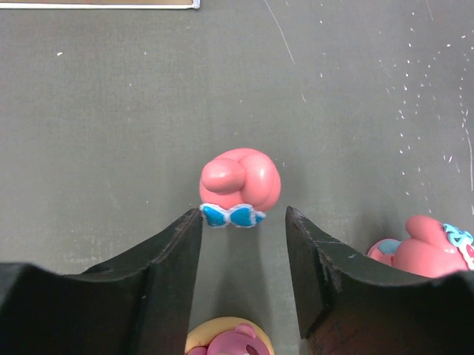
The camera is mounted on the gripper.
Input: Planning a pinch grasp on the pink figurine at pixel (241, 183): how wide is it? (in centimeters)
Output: approximately 4.0 cm
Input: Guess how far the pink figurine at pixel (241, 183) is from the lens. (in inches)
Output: approximately 5.2 in
